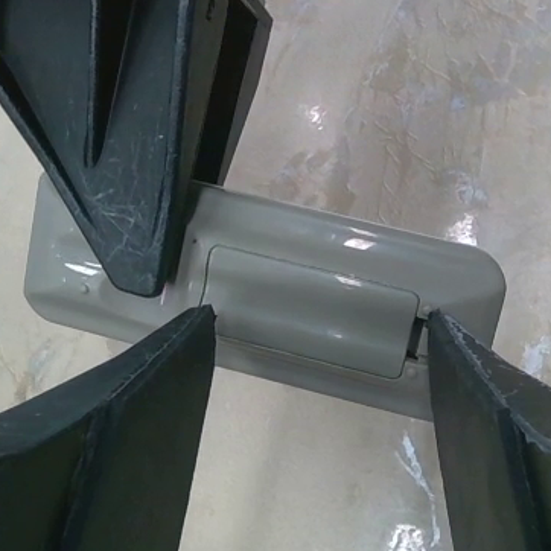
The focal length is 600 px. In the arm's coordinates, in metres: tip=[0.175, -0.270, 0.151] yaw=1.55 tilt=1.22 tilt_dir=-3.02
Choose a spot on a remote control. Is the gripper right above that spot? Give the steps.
Remote control: at (312, 303)
Going straight down, the gripper lands at: (321, 328)
Offset right in the picture ≈ -0.001 m
Offset up in the picture ≈ 0.006 m
Picture right, in the arm's axes = (cos(yaw), sin(yaw)) = (cos(1.55), sin(1.55)) = (0.021, 1.000)
Picture up, in the arm's axes = (-sin(yaw), cos(yaw)) = (-1.000, 0.021)
Move = offset right · picture right + offset up · picture up = -0.001 · (0.021, 1.000) + 0.006 · (-1.000, 0.021) = (-0.006, -0.001) m
Goal = tip + move = (0.175, -0.270) + (-0.006, -0.001) = (0.169, -0.271) m
Distance to move = √((-0.006)² + (-0.001)²) = 0.006 m
Lined up (within 0.02 m)? 0.006 < 0.02, so yes
